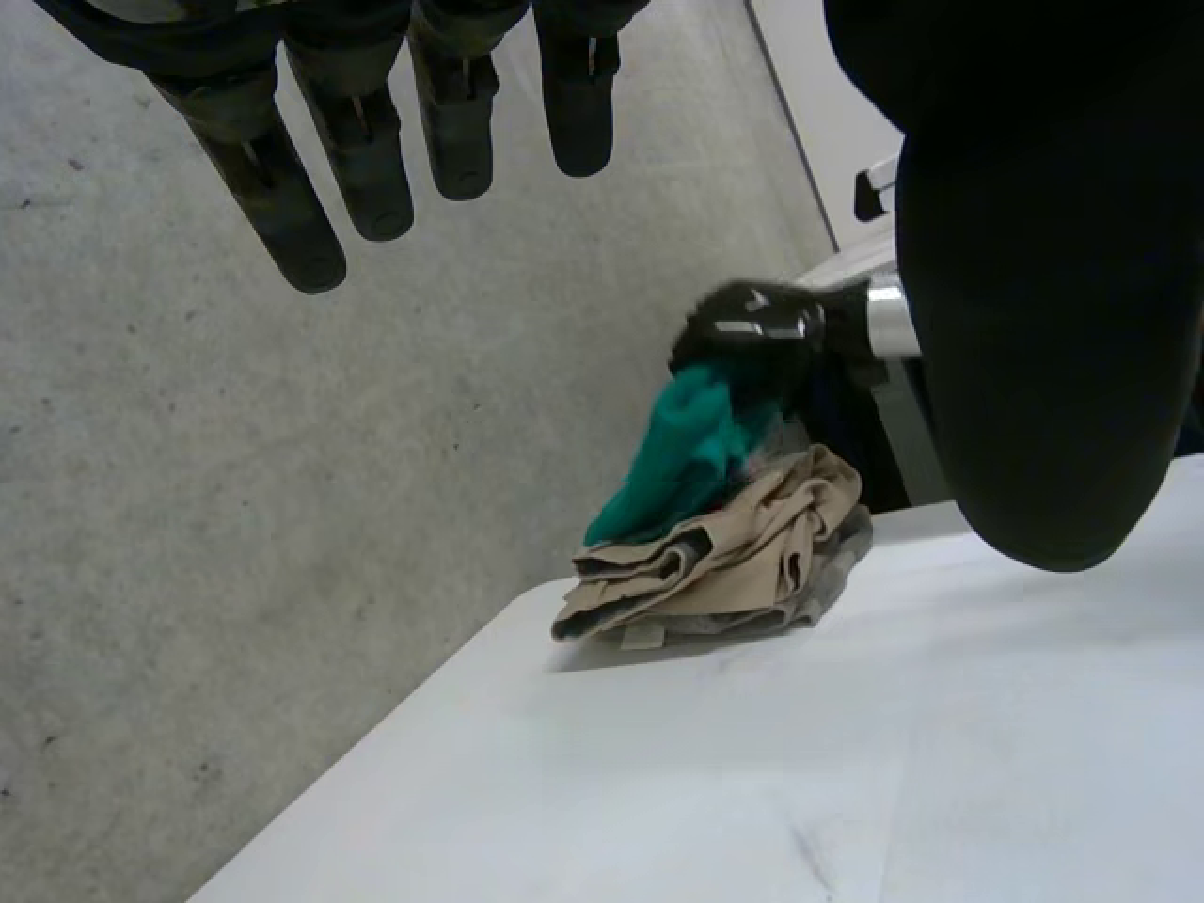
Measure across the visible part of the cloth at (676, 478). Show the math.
Real span ≈ 14.8 cm
Opposite edges: (641, 540), (731, 386)
Span in pixels = √((731 - 641)² + (540 - 386)²) = 178 px
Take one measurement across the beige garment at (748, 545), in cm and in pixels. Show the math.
Real span ≈ 29.4 cm
Opposite edges: (553, 635), (859, 495)
Span in pixels = √((859 - 553)² + (635 - 495)²) = 337 px
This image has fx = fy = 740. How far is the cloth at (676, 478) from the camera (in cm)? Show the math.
Distance from the camera = focal length × real span / span in pixels = 740 × 14.8 / 178 = 61.5 cm
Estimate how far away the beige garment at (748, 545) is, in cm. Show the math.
Distance from the camera = focal length × real span / span in pixels = 740 × 29.4 / 337 = 64.6 cm
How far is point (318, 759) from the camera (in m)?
0.703
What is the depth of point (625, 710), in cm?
57.2
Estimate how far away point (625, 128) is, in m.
1.538
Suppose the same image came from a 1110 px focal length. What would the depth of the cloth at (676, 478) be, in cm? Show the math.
Distance from the camera = focal length × real span / span in pixels = 1110 × 14.8 / 178 = 92.3 cm
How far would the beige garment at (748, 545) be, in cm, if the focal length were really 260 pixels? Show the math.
Distance from the camera = focal length × real span / span in pixels = 260 × 29.4 / 337 = 22.7 cm
